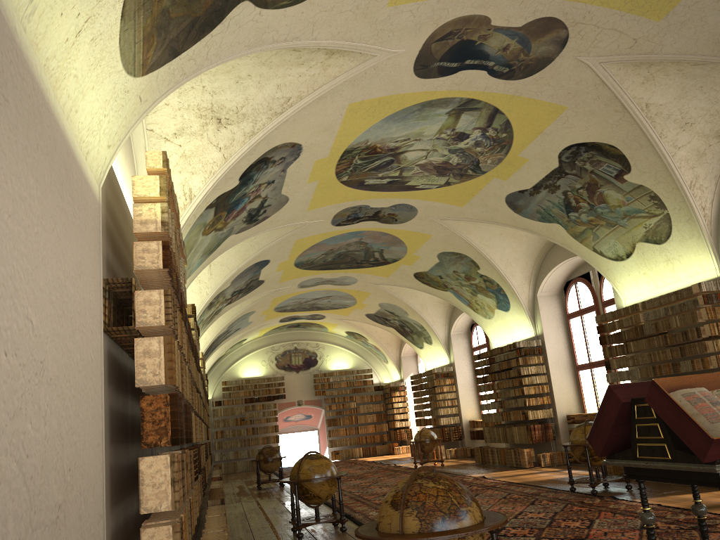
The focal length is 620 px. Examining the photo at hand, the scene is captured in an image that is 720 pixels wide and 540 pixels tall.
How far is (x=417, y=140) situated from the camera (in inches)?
515

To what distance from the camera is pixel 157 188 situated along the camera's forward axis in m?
6.30

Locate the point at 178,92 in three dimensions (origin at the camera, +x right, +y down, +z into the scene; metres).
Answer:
(-2.58, -2.71, 8.88)

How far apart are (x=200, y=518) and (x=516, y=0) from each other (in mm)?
13139

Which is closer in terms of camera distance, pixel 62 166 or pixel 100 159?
pixel 62 166

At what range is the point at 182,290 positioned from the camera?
8.66 metres

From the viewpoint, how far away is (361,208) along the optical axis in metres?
16.9

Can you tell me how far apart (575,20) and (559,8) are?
0.41 metres

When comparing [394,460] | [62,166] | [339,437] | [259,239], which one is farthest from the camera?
[339,437]

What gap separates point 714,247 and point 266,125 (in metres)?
9.37

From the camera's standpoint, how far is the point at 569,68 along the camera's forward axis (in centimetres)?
1061

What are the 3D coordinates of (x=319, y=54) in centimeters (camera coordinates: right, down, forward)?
(-58, -326, 891)

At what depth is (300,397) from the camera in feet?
116

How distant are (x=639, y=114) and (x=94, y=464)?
35.0ft

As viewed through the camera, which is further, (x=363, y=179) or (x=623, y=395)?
(x=363, y=179)

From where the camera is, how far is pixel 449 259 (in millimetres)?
20571

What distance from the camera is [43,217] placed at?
3691 mm

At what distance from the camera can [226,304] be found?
2110cm

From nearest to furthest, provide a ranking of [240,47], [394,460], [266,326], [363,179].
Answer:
[240,47], [363,179], [394,460], [266,326]

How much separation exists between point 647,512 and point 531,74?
24.4 ft

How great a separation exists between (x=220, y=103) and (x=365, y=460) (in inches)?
957

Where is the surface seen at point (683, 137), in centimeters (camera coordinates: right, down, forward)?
(613, -275, 1181)

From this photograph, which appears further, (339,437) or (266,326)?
(339,437)
